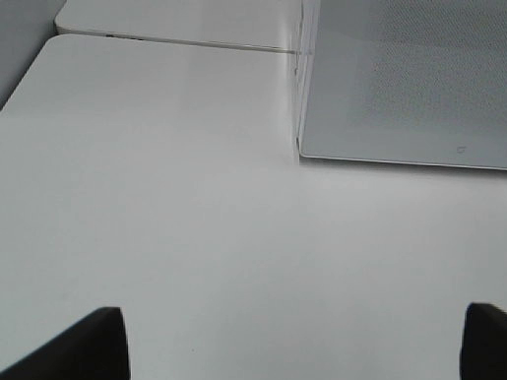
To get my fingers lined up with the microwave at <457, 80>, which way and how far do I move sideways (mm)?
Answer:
right 142
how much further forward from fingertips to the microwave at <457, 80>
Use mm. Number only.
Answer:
329
